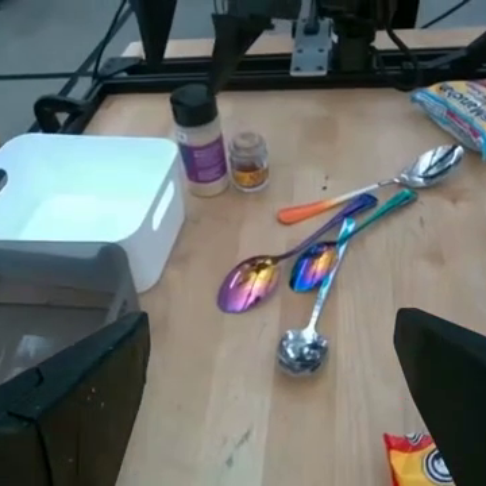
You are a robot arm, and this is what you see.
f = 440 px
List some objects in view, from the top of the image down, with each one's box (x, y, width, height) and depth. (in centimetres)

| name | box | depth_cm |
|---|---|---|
| small glass spice jar | [228, 131, 42, 61] | 44.9 |
| metal spoon | [277, 144, 187, 80] | 44.4 |
| metal spoon | [289, 189, 128, 103] | 39.5 |
| metal spoon | [217, 194, 160, 119] | 38.6 |
| metal spoon | [277, 219, 78, 158] | 32.9 |

